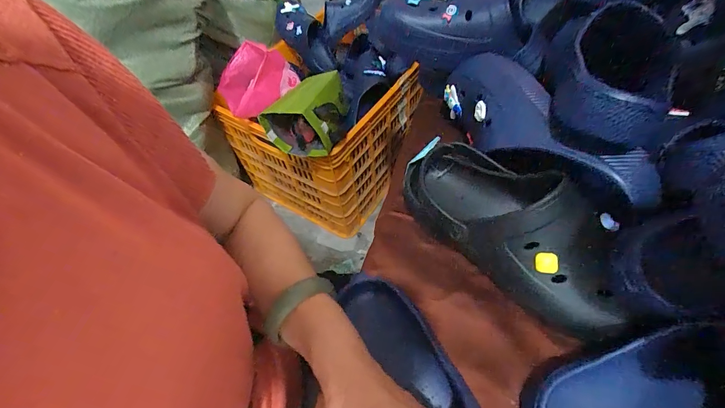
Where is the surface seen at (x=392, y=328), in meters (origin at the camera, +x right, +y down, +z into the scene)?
(0.028, 0.115, 0.315)

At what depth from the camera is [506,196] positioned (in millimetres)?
375

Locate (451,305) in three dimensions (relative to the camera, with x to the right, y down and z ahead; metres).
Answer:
(0.093, 0.106, 0.357)

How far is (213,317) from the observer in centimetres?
22.3

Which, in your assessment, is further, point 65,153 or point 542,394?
point 542,394

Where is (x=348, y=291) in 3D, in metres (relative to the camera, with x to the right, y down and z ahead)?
(-0.014, 0.088, 0.339)

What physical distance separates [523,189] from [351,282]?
206 millimetres

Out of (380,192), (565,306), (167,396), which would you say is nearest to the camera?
(167,396)

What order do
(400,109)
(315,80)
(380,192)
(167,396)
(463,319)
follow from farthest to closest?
1. (380,192)
2. (400,109)
3. (315,80)
4. (463,319)
5. (167,396)

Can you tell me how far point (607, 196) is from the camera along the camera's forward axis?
0.314 metres

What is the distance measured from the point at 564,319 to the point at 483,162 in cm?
17.7

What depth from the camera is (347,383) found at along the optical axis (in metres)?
0.215

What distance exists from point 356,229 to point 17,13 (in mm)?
972

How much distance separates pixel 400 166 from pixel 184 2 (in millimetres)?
739

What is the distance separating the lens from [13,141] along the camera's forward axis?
15.7cm

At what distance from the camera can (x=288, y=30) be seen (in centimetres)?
110.9

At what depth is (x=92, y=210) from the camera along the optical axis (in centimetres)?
17.5

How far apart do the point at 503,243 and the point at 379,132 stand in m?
0.729

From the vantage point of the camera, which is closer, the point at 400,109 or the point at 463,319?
the point at 463,319

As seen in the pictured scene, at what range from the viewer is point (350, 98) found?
1047 millimetres

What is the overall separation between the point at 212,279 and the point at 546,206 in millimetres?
281

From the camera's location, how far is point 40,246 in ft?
0.509

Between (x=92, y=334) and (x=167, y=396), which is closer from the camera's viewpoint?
(x=92, y=334)
